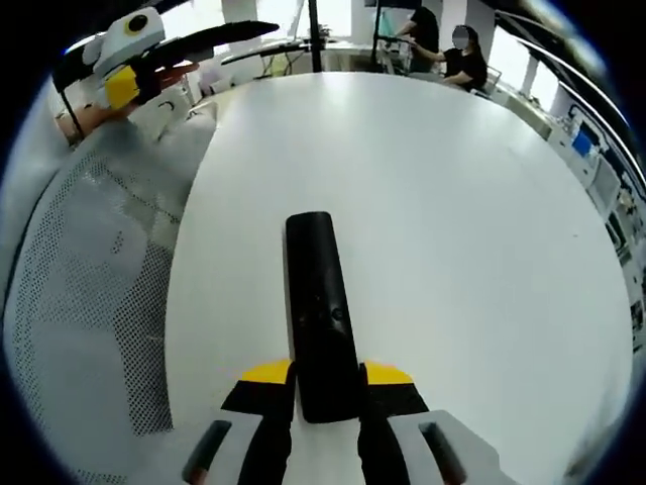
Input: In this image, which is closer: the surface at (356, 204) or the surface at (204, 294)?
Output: The surface at (204, 294).
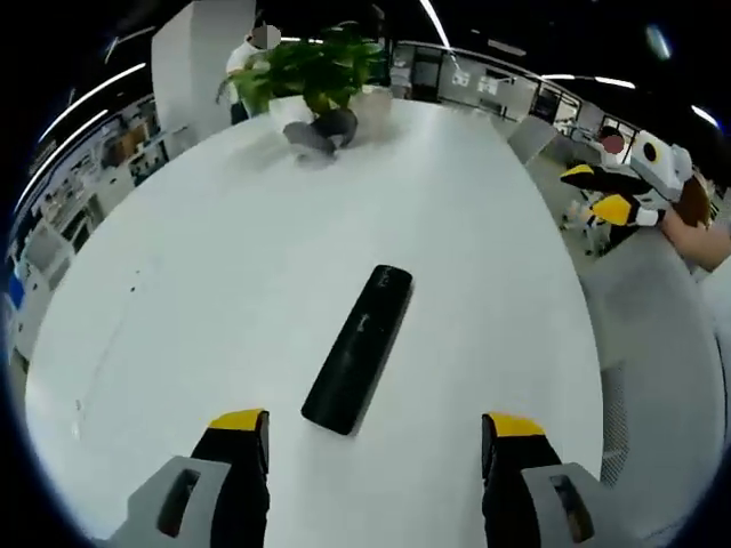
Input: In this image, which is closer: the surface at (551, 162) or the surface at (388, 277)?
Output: The surface at (388, 277).
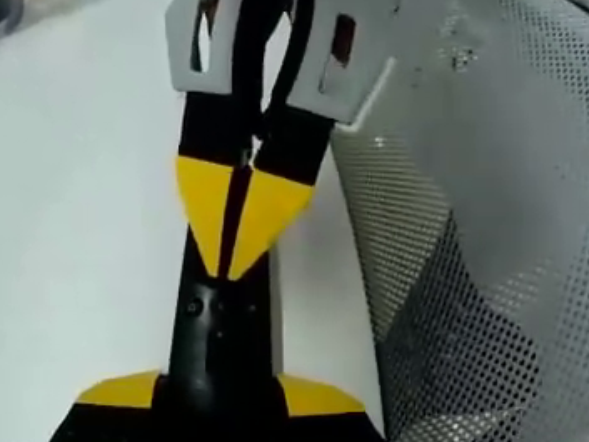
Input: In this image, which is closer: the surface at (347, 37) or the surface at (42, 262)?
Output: The surface at (347, 37).
